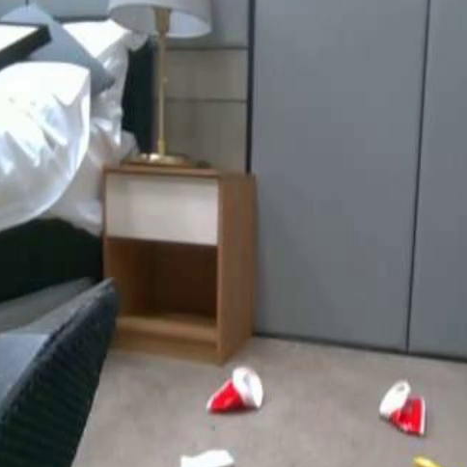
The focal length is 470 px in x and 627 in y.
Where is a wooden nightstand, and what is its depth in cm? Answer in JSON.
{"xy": [179, 225], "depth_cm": 140.5}
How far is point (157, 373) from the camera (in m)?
1.38
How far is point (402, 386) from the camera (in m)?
1.21
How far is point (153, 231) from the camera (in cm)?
142.9
